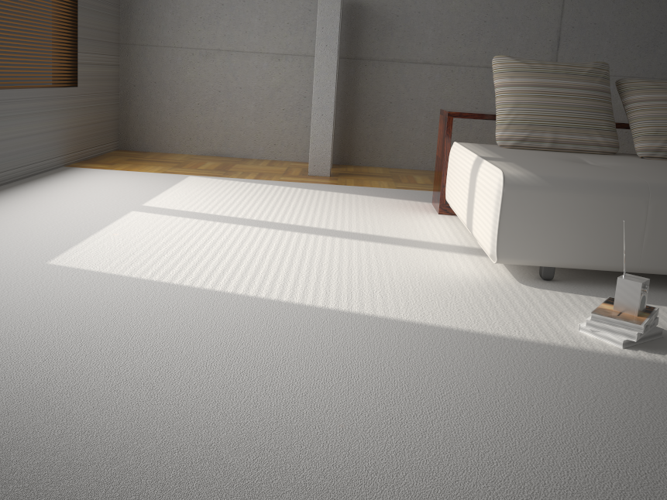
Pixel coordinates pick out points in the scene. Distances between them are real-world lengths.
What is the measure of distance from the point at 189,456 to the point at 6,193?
11.5ft

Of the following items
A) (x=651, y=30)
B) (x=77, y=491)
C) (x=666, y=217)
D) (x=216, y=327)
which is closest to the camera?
(x=77, y=491)

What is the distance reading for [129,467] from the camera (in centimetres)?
160

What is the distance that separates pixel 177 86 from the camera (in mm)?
6939

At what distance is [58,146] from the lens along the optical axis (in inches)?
222

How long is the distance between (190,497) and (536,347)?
141 cm

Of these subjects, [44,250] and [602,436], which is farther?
[44,250]

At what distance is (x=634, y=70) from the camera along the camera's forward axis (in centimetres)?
678

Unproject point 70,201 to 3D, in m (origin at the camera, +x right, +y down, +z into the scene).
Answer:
(-1.69, -0.31, 4.39)

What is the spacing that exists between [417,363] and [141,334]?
928mm

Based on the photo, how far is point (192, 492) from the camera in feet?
5.00

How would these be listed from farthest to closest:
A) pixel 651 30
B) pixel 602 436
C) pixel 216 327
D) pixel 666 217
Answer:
pixel 651 30 > pixel 666 217 > pixel 216 327 > pixel 602 436

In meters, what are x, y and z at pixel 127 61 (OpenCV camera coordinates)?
(-2.11, -1.93, 6.89)

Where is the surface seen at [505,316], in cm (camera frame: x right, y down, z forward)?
(69, 26, 277)

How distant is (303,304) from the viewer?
9.03ft

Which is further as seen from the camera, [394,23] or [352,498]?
[394,23]

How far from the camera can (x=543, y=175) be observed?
3146mm

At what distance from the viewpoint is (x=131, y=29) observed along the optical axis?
6.81 meters

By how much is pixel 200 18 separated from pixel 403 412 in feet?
19.0

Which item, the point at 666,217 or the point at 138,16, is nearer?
the point at 666,217

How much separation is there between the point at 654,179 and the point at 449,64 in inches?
156

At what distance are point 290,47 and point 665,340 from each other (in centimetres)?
512

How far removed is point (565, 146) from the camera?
4302 mm
